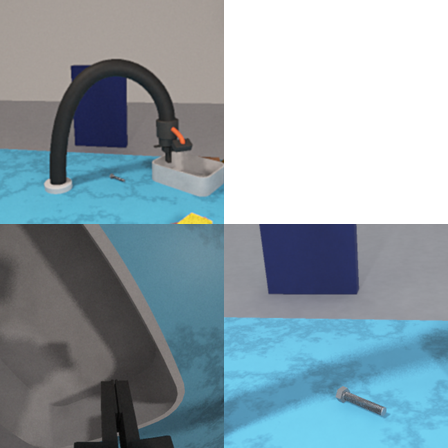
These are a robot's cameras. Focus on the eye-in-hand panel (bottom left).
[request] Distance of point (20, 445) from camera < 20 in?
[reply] No
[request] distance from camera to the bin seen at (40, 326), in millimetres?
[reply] 140 mm
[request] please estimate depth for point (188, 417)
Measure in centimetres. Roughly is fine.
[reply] 22 cm
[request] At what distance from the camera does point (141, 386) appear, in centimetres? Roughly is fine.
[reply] 15 cm
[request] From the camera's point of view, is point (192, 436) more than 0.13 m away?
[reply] Yes
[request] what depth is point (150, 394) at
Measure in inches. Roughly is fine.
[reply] 5 in
